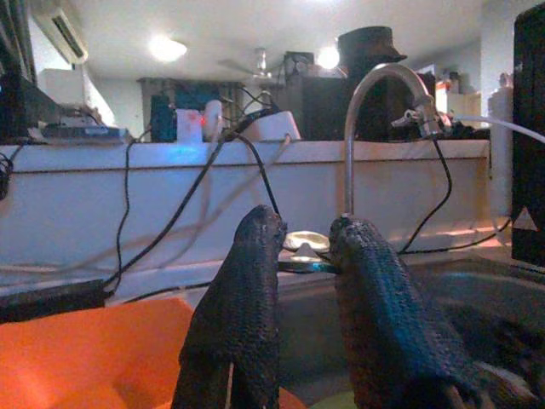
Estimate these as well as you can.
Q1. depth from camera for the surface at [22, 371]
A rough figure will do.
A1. 0.27m from the camera.

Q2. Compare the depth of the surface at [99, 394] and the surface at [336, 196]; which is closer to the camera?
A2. The surface at [99, 394] is nearer the lens.

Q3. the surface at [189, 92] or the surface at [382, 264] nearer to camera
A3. The nearer one is the surface at [382, 264].

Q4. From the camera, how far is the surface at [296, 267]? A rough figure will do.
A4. I'd estimate 0.10m.

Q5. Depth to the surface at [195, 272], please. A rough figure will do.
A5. Close to 0.57m.

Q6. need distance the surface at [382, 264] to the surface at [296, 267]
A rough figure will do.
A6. Somewhere around 0.03m.

